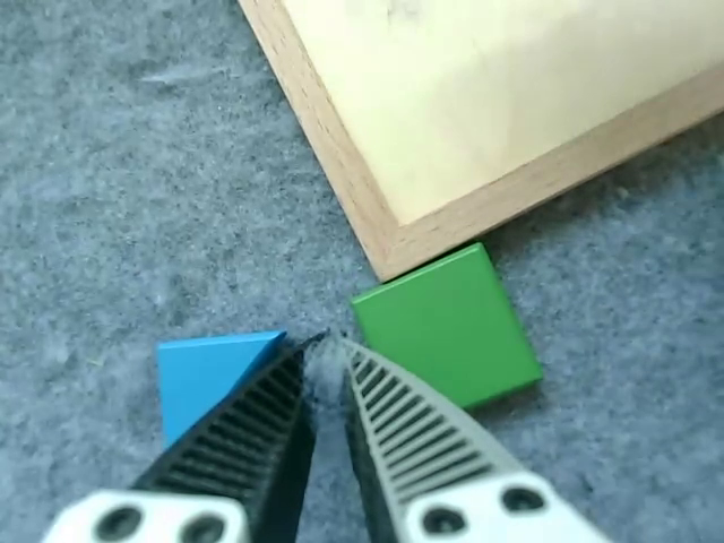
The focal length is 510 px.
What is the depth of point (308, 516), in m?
0.132
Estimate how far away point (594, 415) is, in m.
0.122
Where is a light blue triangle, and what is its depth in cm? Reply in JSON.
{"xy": [208, 367], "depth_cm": 12.9}
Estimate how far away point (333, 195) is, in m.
0.136
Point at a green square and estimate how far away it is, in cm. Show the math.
Position in the image: (447, 332)
Opposite edges: (415, 270), (476, 405)
Size in pixels = sqrt((476 - 415)^2 + (405 - 270)^2) = 148 px
Actual size: about 3.4 cm
Distance = focal length * actual size / size in pixels = 510 * 3.4 / 148 = 11.7 cm
